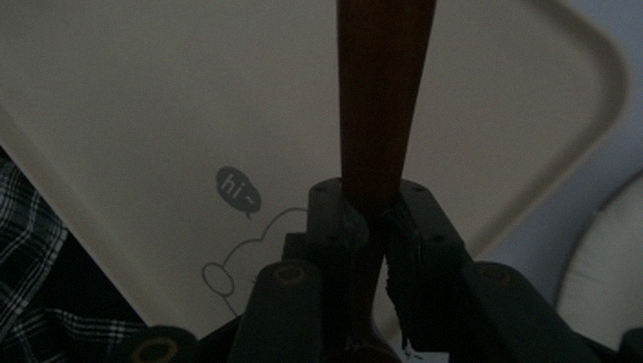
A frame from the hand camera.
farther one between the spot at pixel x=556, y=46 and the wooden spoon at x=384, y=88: spot at pixel x=556, y=46
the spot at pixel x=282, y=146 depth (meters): 0.221
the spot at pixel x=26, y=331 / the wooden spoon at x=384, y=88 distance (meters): 0.334
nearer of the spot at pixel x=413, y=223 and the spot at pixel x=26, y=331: spot at pixel x=413, y=223
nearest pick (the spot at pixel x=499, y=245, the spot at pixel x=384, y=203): spot at pixel x=384, y=203
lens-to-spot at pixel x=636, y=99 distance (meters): 0.188
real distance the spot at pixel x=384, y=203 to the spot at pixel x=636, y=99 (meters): 0.173
